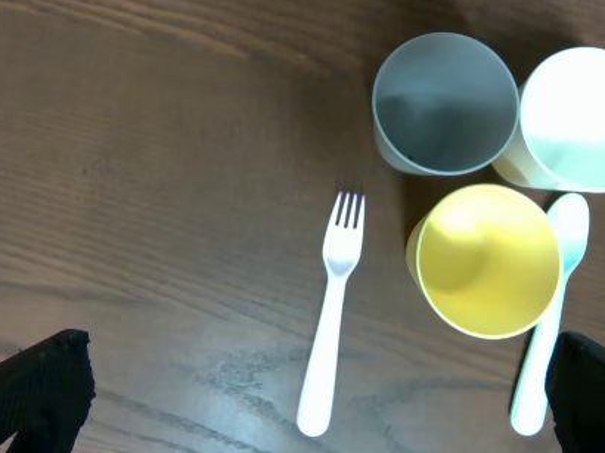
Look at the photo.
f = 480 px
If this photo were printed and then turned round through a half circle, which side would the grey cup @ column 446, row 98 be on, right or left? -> left
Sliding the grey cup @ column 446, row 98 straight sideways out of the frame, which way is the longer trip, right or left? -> left
